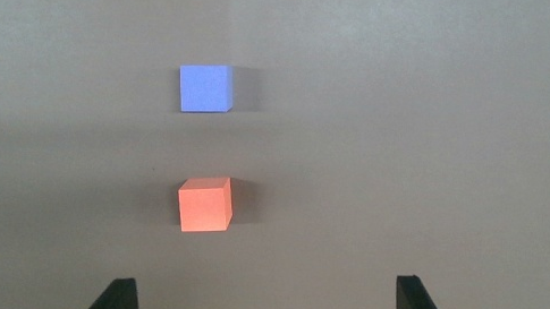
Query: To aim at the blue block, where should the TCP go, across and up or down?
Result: Left: 102mm / up: 65mm
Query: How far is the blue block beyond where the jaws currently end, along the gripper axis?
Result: 418mm
